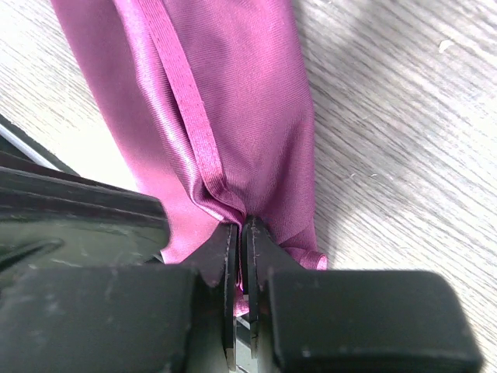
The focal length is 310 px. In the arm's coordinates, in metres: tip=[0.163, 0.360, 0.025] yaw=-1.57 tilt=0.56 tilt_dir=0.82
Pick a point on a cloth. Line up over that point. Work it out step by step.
Cloth: pixel (199, 85)
Where the gripper would land: (253, 210)
Gap right in the image ≈ -0.011 m
Gap up in the image ≈ 0.067 m
Image right, in the arm's axes = (cos(yaw), sin(yaw)) = (cos(-1.57), sin(-1.57)) = (0.001, -1.000)
Image up, in the arm's axes = (-sin(yaw), cos(yaw)) = (1.000, 0.001)
Move = gap right * image right + gap up * image up = -0.011 * (0.001, -1.000) + 0.067 * (1.000, 0.001) = (0.067, 0.011) m
New position = tip + move = (0.163, 0.360) + (0.067, 0.011) = (0.230, 0.371) m
Length of the move = sqrt(0.067^2 + 0.011^2) = 0.068 m
Lined up before the move (within 0.02 m)? 0.068 >= 0.02, so no
